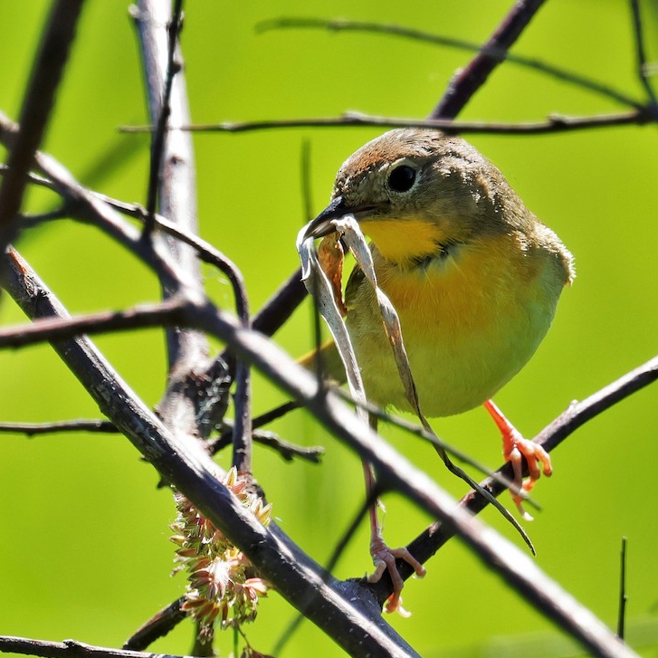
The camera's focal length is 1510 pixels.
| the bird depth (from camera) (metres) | 0.282 |
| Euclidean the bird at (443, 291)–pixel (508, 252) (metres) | 0.017 |
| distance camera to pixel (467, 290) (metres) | 0.282 |
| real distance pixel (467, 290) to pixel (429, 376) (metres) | 0.017 |
